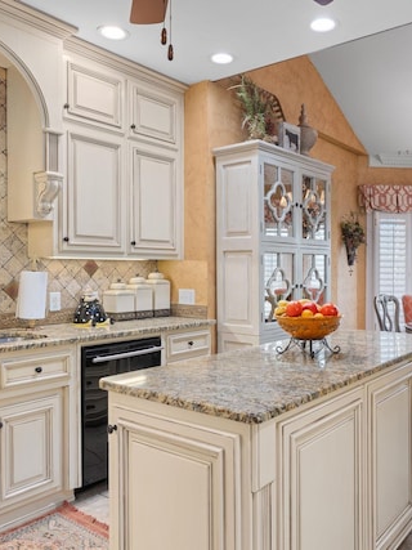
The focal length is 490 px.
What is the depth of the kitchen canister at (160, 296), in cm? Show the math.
Edges: (156, 271), (166, 315)
Real size ~ 36.0 cm
Apparent size = sqrt((166 - 156)**2 + (315 - 271)**2) = 45 px
Distance from the camera = focal length * real size / apparent size = 490 * 36.0 / 45 = 392.0 cm
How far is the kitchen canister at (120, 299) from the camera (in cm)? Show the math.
Edges: (118, 282), (118, 320)
Real size ~ 28.4 cm
Apparent size = 320 - 282 = 38 px
Distance from the camera = focal length * real size / apparent size = 490 * 28.4 / 38 = 366.2 cm
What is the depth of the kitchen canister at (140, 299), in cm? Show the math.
Edges: (136, 276), (148, 316)
Real size ~ 32.6 cm
Apparent size = sqrt((148 - 136)**2 + (316 - 276)**2) = 42 px
Distance from the camera = focal length * real size / apparent size = 490 * 32.6 / 42 = 380.3 cm
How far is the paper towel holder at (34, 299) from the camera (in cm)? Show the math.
Edges: (36, 270), (32, 328)
Real size ~ 34.6 cm
Apparent size = sqrt((36 - 32)**2 + (328 - 270)**2) = 58 px
Distance from the camera = focal length * real size / apparent size = 490 * 34.6 / 58 = 292.3 cm
